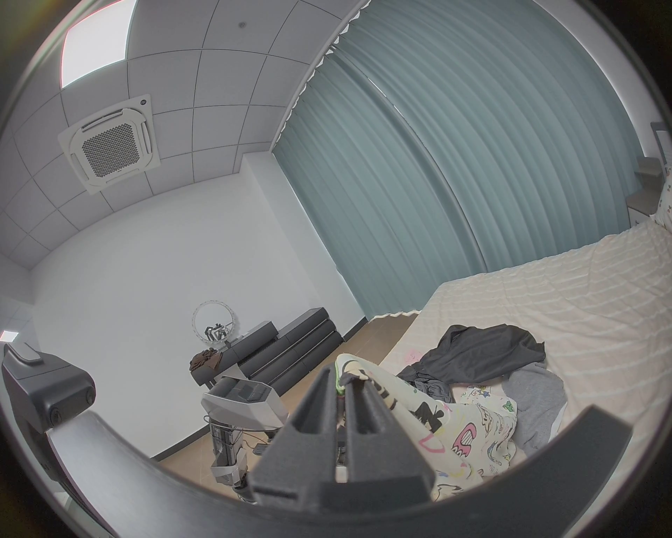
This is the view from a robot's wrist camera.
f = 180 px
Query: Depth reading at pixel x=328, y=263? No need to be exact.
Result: approximately 244 cm
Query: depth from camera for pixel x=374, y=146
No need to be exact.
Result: approximately 142 cm
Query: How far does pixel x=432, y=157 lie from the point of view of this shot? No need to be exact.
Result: approximately 114 cm
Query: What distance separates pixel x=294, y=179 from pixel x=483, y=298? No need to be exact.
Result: approximately 248 cm
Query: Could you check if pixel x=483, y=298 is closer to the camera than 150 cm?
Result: yes
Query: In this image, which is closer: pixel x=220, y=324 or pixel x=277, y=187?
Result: pixel x=220, y=324
